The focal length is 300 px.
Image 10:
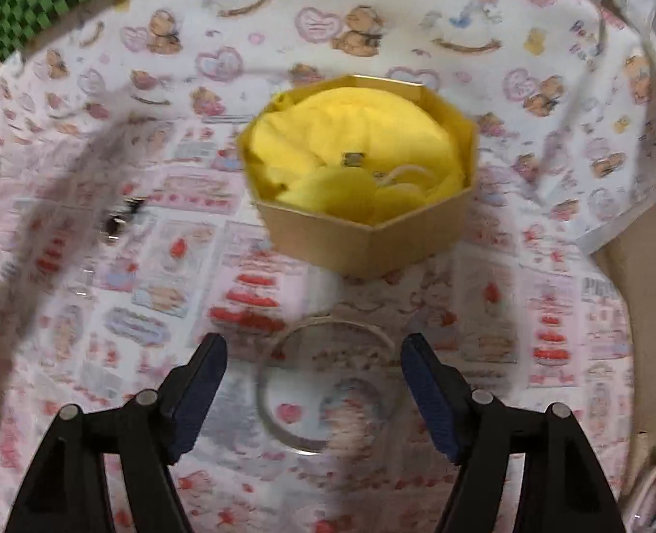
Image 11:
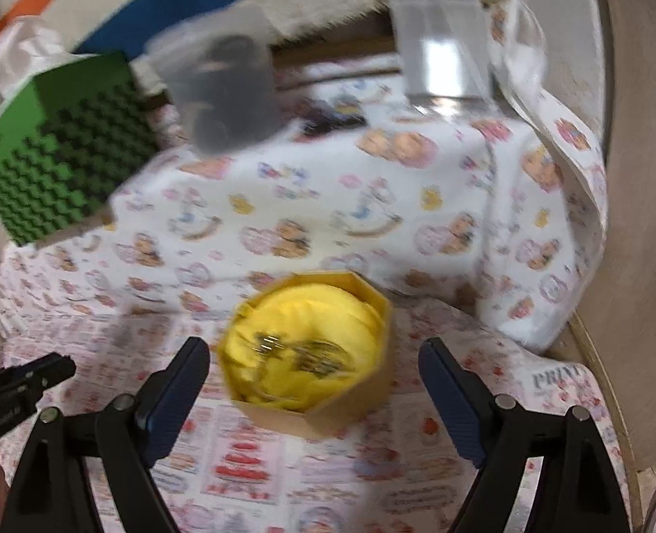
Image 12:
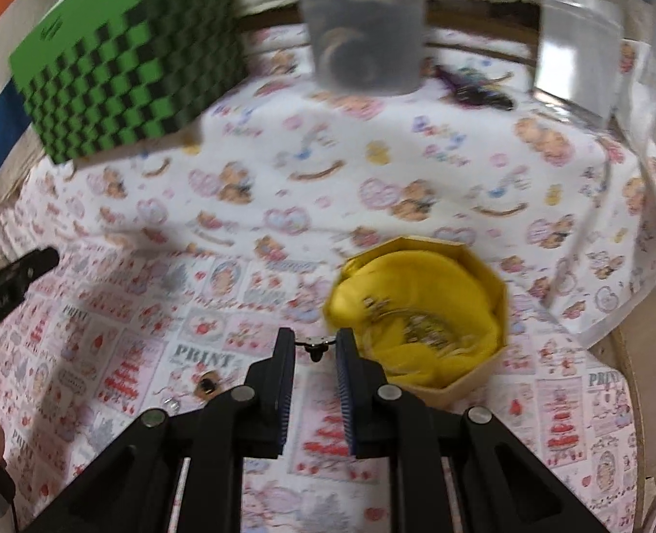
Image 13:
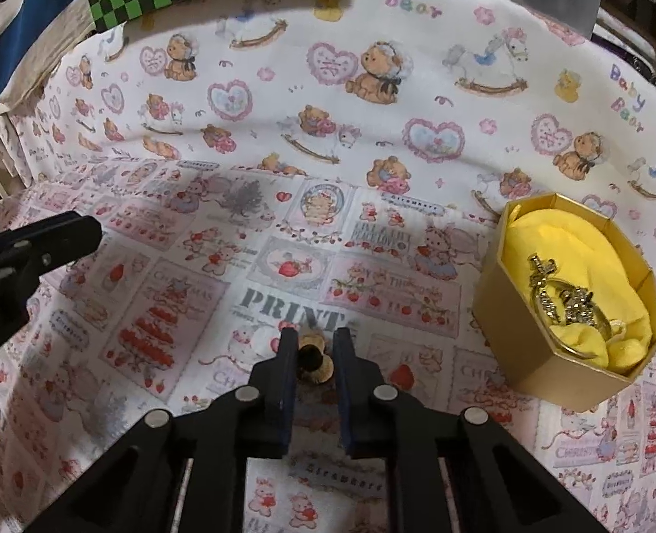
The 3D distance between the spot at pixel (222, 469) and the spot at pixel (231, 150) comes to 21.7 centimeters.
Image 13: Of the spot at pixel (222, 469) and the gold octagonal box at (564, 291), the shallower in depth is the spot at pixel (222, 469).
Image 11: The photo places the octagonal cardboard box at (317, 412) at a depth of 14.6 centimeters.
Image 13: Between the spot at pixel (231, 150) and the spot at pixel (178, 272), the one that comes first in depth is the spot at pixel (178, 272).
